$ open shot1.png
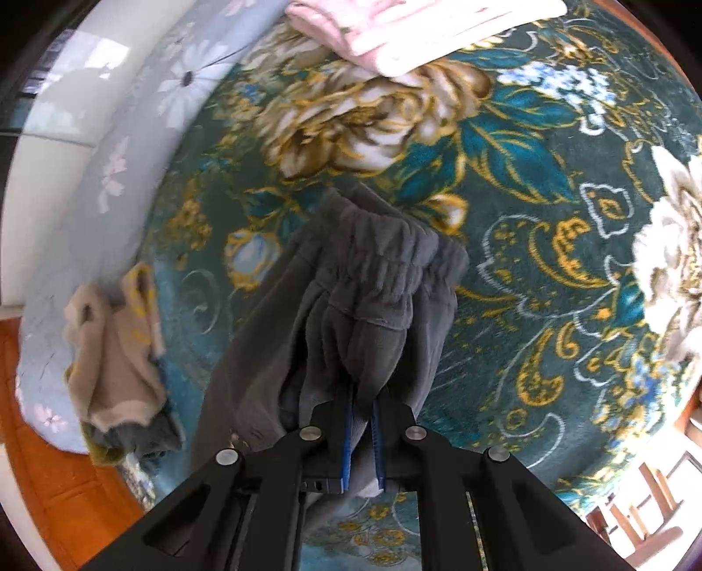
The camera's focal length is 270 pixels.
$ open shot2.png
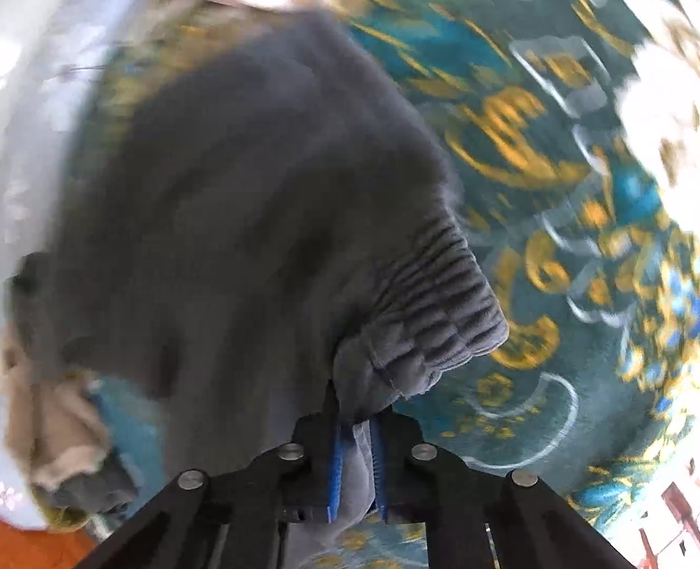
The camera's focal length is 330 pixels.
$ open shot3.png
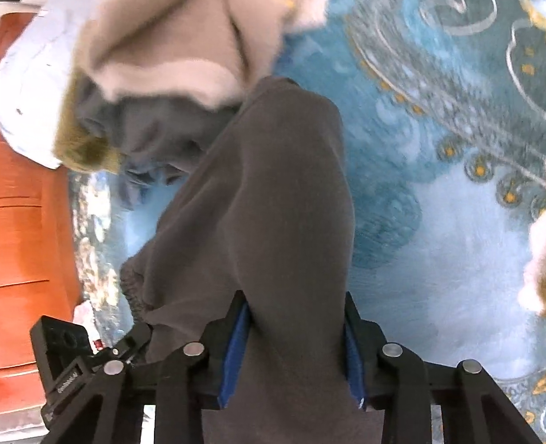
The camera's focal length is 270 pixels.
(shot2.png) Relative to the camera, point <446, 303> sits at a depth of 10.5 cm.
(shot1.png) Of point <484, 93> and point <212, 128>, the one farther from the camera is point <212, 128>.
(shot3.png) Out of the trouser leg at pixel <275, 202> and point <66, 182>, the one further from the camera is point <66, 182>.
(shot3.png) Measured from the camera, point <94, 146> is 26.9 cm away.
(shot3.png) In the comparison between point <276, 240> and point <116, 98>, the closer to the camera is point <276, 240>.
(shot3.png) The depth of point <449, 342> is 14.0 cm.
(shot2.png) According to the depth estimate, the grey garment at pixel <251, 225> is 15.2 cm from the camera.
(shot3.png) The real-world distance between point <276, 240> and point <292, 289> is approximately 2.0 cm.
